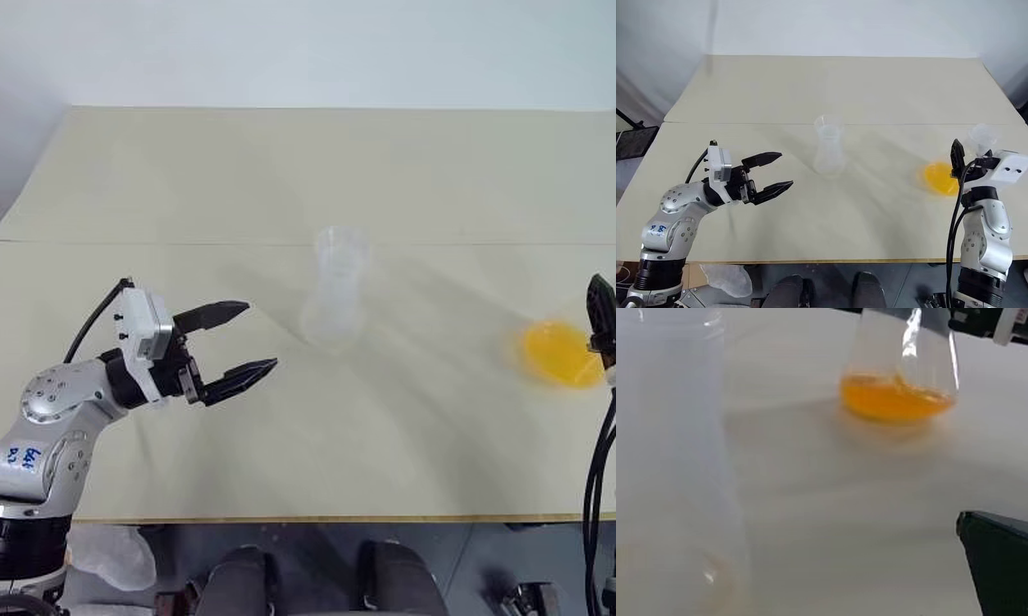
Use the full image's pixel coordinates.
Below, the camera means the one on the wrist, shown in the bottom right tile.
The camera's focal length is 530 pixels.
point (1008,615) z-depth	9 cm
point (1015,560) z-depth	9 cm
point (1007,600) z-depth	9 cm
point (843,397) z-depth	42 cm
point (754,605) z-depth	22 cm
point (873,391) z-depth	39 cm
